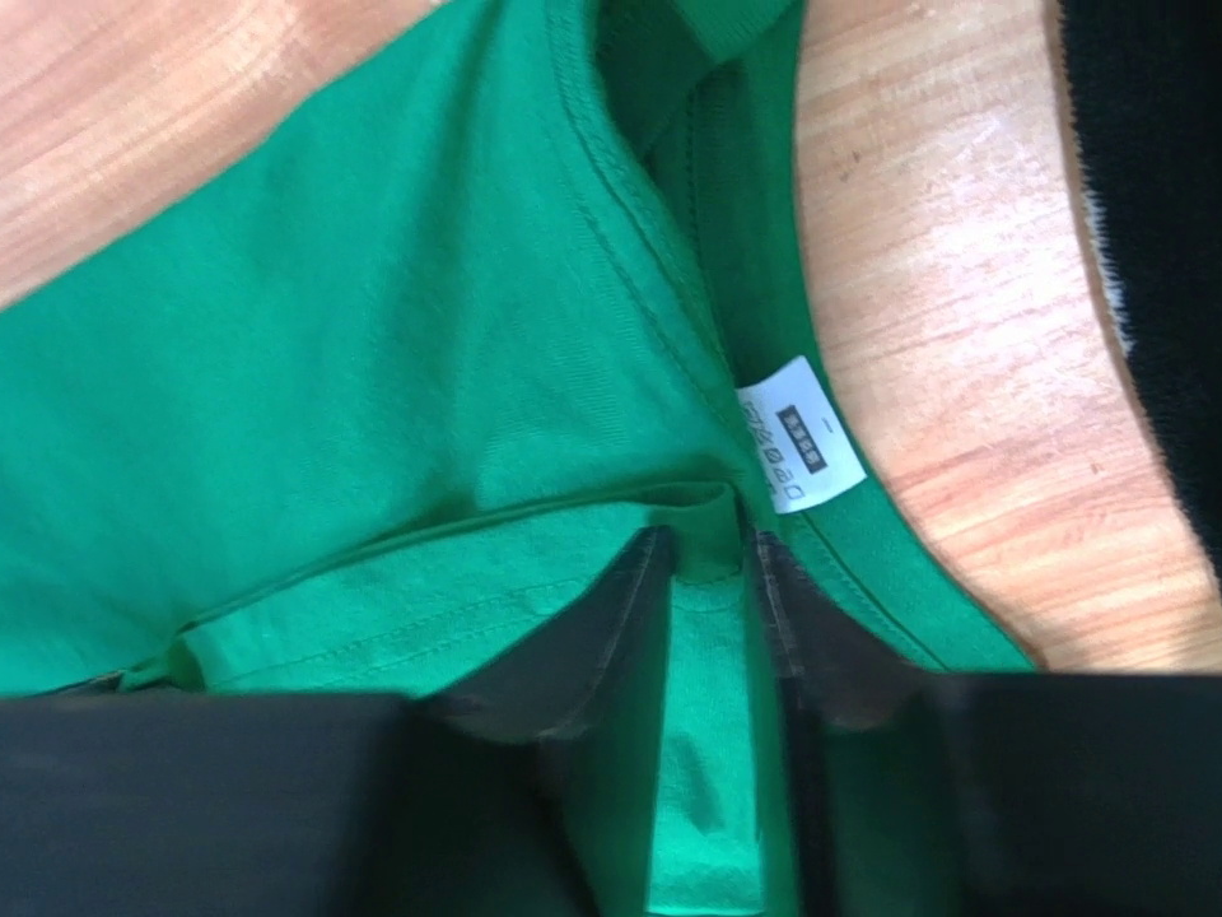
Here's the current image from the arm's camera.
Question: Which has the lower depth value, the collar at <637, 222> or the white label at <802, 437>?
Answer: collar

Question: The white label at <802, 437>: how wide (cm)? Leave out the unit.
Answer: 1.7

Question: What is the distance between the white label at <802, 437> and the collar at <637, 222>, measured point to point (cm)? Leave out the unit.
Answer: 5.0

